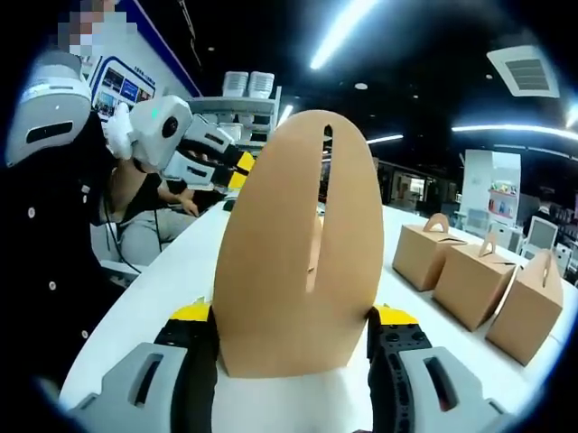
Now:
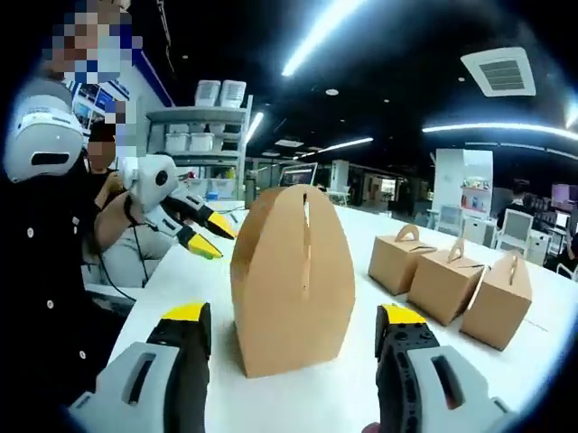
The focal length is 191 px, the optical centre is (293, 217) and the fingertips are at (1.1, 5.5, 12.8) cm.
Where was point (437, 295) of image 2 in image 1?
[465, 294]
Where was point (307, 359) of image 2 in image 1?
[310, 361]
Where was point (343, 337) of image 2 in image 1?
[358, 338]
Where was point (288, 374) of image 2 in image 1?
[284, 379]
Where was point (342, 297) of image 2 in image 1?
[364, 282]
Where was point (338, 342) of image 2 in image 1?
[351, 343]
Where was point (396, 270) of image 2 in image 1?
[422, 263]
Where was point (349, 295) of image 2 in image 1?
[374, 281]
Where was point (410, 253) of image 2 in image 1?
[439, 243]
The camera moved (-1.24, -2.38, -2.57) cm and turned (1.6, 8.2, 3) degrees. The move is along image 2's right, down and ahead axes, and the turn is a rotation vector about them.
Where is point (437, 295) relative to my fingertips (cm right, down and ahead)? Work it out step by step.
In image 1: (465, 294)
Lens distortion: too large to triangulate
Depth by eye ≈ 20.1 cm
Right of the camera ≈ 20.9 cm
Down from the camera ≈ 11.3 cm
From the fingertips = (right, down, depth) − fingertips = (20.9, 11.3, 20.1) − (1.1, 5.5, 12.8) = (19.8, 5.8, 7.3) cm
Between the fingers? no
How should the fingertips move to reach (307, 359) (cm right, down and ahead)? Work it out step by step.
In image 1: (310, 361)
Lens distortion: large, but it has little effect on this depth
Without the rotation = (310, 361) rotated by (-1.6, -8.2, -3) degrees = (290, 368)
Parallax in x = 290 − 307 = -17 px
Pixels from centre = 290 − 293 = -3 px
Depth = (focal length × move right − pixels from centre × move ahead) / parallax = (191 × (-1.24) − (-3) × (-2.57)) / (-17) = (-236.84 − 7.71) / (-17) = -244.55 / (-17) = 14.4 cm
Right of the camera ≈ 1.3 cm
Down from the camera ≈ 13.5 cm
From the fingertips = (right, down, depth) − fingertips = (1.3, 13.5, 14.4) − (1.1, 5.5, 12.8) = (0.2, 8.0, 1.6) cm
Between the fingers? no
